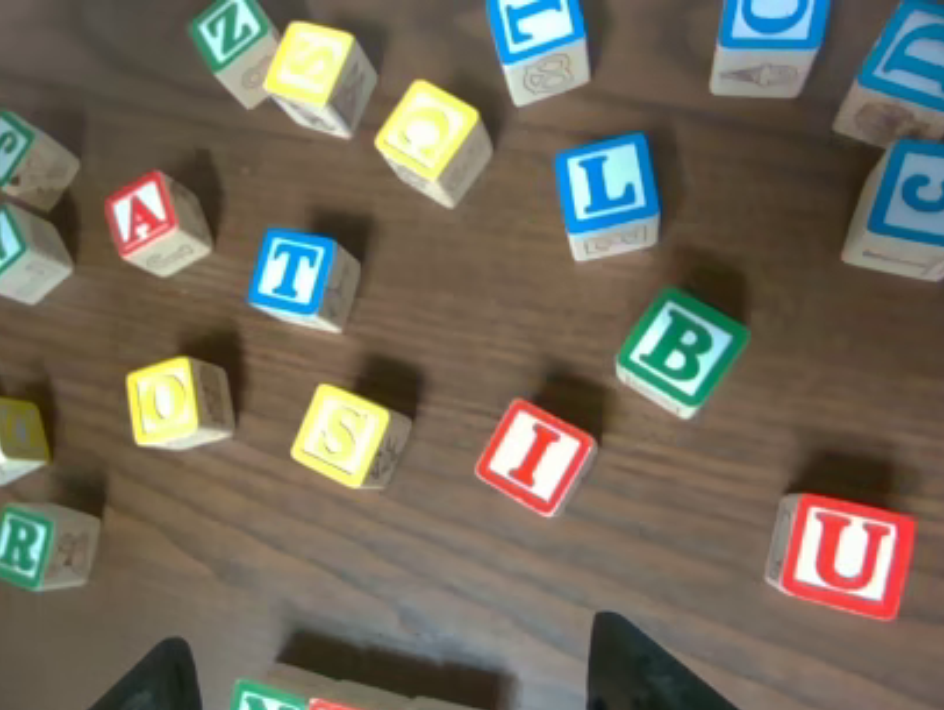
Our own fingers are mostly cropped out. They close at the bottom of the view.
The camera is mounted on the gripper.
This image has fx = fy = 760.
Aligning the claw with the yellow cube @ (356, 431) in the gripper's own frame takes 0.006 m to the left and 0.046 m down.
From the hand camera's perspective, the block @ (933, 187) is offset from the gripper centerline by 0.041 m up.
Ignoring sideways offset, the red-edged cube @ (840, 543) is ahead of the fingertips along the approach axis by 0.110 m.
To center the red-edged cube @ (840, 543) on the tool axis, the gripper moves 0.134 m to the right and 0.052 m down.
